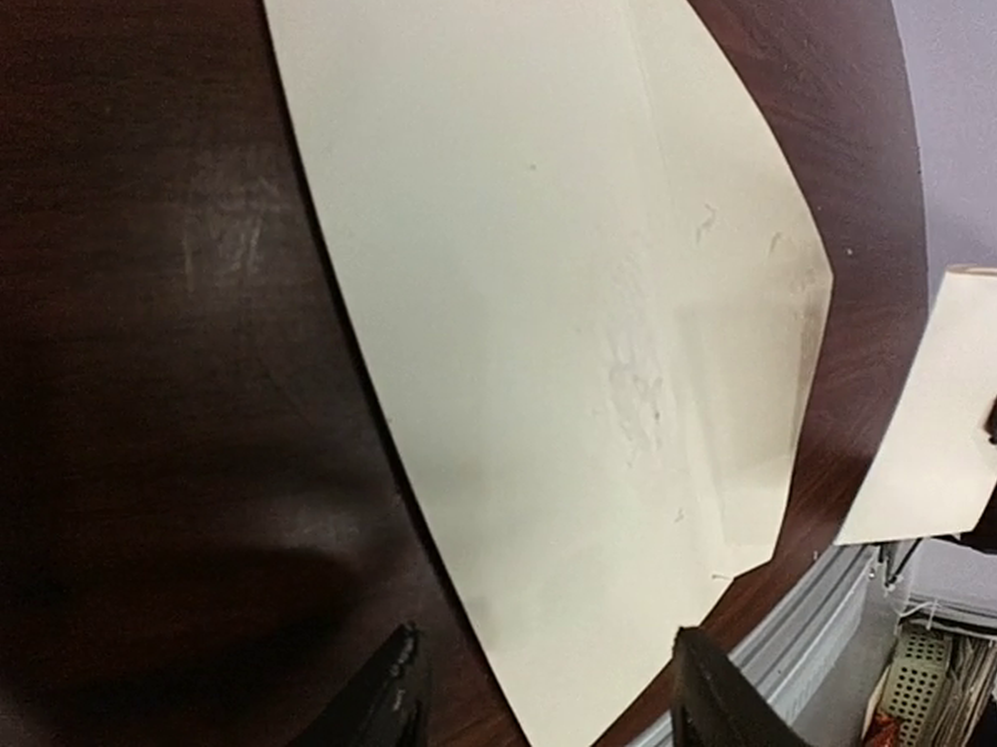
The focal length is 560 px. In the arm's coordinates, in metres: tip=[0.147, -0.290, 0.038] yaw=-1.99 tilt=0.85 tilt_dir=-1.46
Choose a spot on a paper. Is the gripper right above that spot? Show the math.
Paper: pixel (987, 339)
Going straight down, the gripper lands at: (452, 599)
Gap right in the picture ≈ 0.126 m
Gap up in the picture ≈ 0.058 m
Picture right, in the arm's axes = (cos(yaw), sin(yaw)) = (cos(-1.99), sin(-1.99)) = (-0.407, -0.913)
Picture up, in the arm's axes = (-sin(yaw), cos(yaw)) = (0.913, -0.407)
Move = gap right · picture right + gap up · picture up = 0.126 · (-0.407, -0.913) + 0.058 · (0.913, -0.407) = (0.002, -0.139) m
Goal = tip + move = (0.147, -0.290) + (0.002, -0.139) = (0.149, -0.429) m
Distance to move = √(0.002² + (-0.139)²) = 0.139 m
Lined up (within 0.02 m)? 0.139 ≥ 0.02, so no
